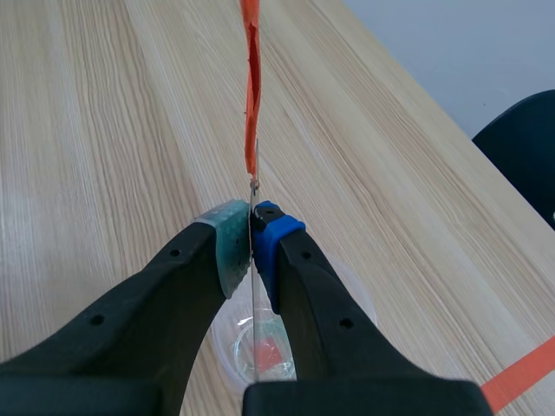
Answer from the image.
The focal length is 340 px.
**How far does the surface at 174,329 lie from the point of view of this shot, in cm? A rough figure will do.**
8 cm or so.

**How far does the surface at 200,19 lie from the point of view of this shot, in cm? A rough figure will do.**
49 cm or so.

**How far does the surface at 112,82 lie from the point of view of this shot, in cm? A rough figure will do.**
37 cm or so.

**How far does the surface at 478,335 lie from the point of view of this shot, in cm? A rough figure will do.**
30 cm or so.

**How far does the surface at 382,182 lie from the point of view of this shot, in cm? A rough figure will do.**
39 cm or so.

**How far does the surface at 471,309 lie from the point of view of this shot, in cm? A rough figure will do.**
32 cm or so.

